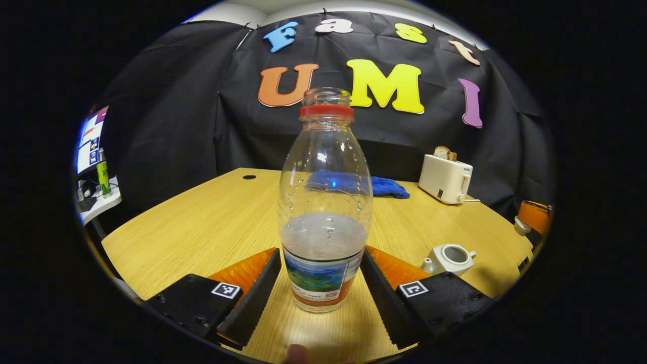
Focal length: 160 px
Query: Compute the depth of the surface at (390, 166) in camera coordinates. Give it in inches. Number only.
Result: 25.4
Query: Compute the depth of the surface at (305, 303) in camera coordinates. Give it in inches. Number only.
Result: 4.7
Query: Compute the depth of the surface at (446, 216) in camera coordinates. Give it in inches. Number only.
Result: 14.3
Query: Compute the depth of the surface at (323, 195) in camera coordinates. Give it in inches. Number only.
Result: 3.5
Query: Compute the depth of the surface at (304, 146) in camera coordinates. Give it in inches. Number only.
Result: 3.6
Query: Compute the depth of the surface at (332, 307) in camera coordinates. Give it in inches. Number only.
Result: 4.8
